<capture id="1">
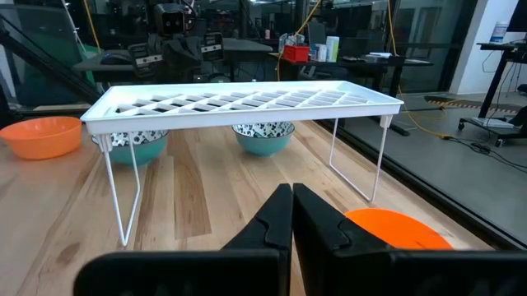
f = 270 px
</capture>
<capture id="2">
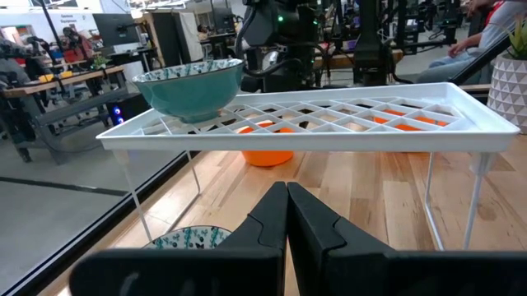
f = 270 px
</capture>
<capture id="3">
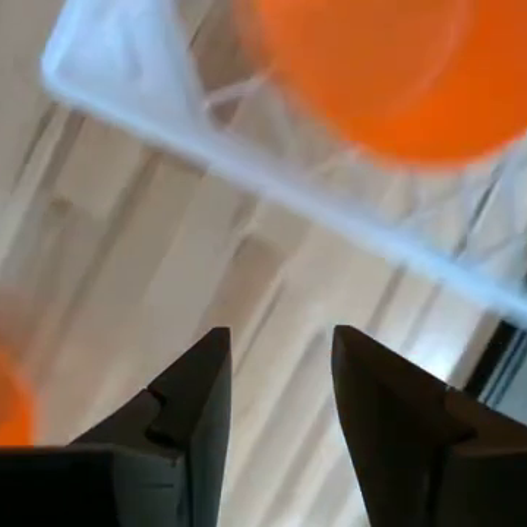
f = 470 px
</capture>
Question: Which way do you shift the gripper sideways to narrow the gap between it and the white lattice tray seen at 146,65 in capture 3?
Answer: Left.

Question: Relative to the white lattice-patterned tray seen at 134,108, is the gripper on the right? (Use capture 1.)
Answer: Yep.

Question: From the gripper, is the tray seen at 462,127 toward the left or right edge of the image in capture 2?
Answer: Right.

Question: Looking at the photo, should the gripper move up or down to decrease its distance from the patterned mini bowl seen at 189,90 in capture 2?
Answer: Up.

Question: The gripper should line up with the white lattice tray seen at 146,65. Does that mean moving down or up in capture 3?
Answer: Up.

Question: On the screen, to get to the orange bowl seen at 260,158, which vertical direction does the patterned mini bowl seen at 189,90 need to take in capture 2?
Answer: Down.

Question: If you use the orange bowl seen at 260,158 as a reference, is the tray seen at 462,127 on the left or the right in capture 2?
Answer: Right.

